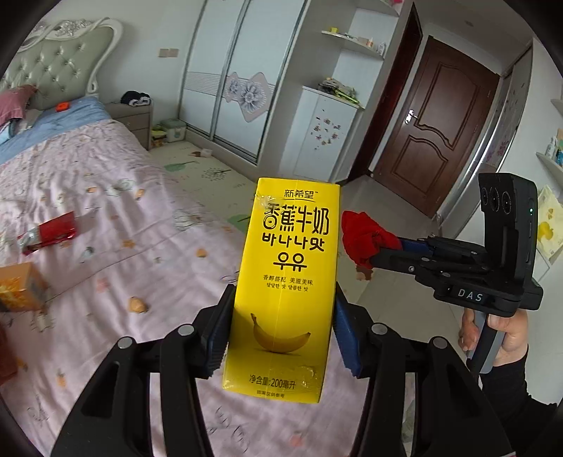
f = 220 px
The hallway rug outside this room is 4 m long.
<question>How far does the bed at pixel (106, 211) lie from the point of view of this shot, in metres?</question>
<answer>0.23</answer>
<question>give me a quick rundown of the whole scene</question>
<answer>It's a bedroom with a patterned sheet spread across the left side and a yellow drink carton held up in the middle by black gripper jaws. A hand on the right is holding another black gripper with something red at its tip. Behind that there's a tufted headboard, sliding wardrobe doors and a brown wooden door.</answer>
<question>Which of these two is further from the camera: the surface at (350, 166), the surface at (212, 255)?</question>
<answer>surface at (350, 166)</answer>
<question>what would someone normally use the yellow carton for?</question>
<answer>It holds a banana milk drink for someone to have.</answer>
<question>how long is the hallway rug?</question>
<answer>The hallway rug is 4 m long.</answer>
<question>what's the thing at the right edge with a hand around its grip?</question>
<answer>It's a black handheld gripper device.</answer>
